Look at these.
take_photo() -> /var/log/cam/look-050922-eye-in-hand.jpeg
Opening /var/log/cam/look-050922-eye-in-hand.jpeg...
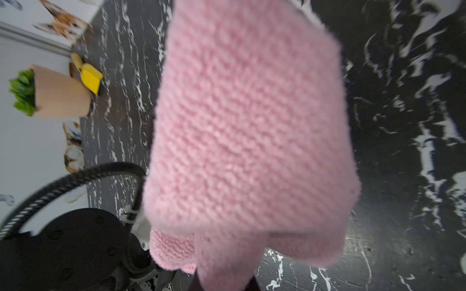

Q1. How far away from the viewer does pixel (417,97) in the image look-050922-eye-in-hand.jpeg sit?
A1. Measured from the camera, pixel (417,97) in the image look-050922-eye-in-hand.jpeg is 5.9 inches away.

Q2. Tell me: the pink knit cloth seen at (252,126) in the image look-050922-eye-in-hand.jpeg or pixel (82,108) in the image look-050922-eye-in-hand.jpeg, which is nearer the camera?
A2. Looking at the pink knit cloth seen at (252,126) in the image look-050922-eye-in-hand.jpeg and pixel (82,108) in the image look-050922-eye-in-hand.jpeg, the camera sits closer to the pink knit cloth seen at (252,126) in the image look-050922-eye-in-hand.jpeg.

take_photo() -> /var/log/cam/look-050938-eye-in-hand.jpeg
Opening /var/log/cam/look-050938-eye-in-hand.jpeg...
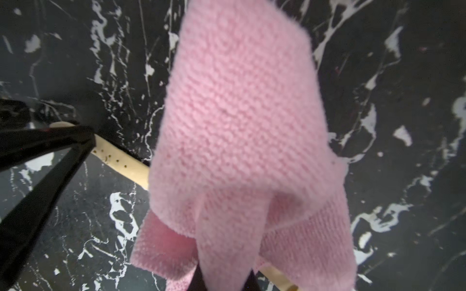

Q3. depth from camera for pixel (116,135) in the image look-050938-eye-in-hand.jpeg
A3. The photo places pixel (116,135) in the image look-050938-eye-in-hand.jpeg at a depth of 4.5 inches.

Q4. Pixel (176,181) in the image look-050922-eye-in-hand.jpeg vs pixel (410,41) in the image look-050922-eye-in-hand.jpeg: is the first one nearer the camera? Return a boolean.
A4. True

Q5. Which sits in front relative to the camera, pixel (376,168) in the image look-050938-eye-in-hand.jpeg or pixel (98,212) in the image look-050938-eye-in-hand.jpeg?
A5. Measured from the camera, the closer of pixel (376,168) in the image look-050938-eye-in-hand.jpeg and pixel (98,212) in the image look-050938-eye-in-hand.jpeg is pixel (376,168) in the image look-050938-eye-in-hand.jpeg.

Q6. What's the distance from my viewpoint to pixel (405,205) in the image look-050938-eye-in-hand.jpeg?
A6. Measured from the camera, pixel (405,205) in the image look-050938-eye-in-hand.jpeg is 3.8 inches away.

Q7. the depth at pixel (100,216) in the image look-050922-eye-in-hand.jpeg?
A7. The estimated depth of pixel (100,216) in the image look-050922-eye-in-hand.jpeg from the camera is 5.2 inches.

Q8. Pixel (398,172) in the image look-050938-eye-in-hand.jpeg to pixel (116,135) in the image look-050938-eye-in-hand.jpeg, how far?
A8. Pixel (398,172) in the image look-050938-eye-in-hand.jpeg and pixel (116,135) in the image look-050938-eye-in-hand.jpeg are 6.9 inches apart.

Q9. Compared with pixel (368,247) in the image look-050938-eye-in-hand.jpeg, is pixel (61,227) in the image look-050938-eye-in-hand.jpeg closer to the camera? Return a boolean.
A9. False

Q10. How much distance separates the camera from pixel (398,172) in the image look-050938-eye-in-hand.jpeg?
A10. In camera coordinates, pixel (398,172) in the image look-050938-eye-in-hand.jpeg has a depth of 3.6 inches.

